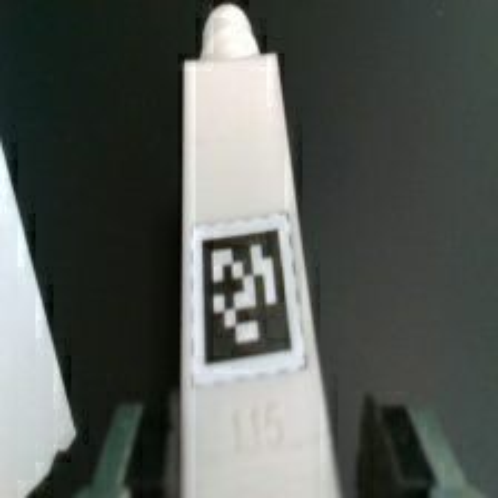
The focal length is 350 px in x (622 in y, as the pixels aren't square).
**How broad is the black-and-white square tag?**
A gripper closing on the black-and-white square tag needs an opening of about 2.4 cm.

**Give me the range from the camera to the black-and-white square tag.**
From the viewpoint of this photo, the black-and-white square tag is 8.3 cm away.

